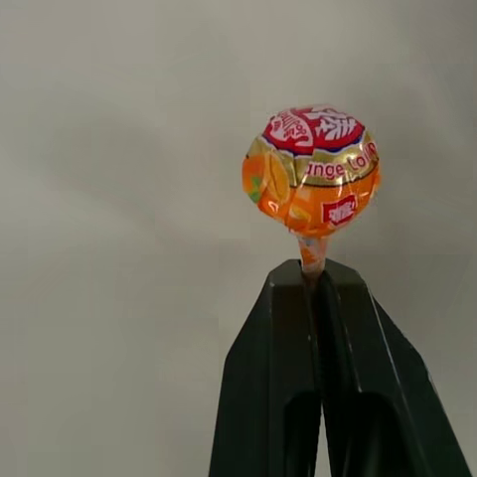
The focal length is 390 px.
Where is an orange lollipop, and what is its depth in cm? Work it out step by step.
Location: (310, 171)
Endpoints: (277, 220), (350, 115)
Size in the image = sqrt((350 - 277)**2 + (220 - 115)**2) = 128 px
Actual size ~ 2.7 cm
Depth = focal length * actual size / size in the image = 390 * 2.7 / 128 = 8.2 cm
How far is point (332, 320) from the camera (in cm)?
7.2
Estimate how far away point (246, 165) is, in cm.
8.4
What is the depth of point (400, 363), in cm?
6.3
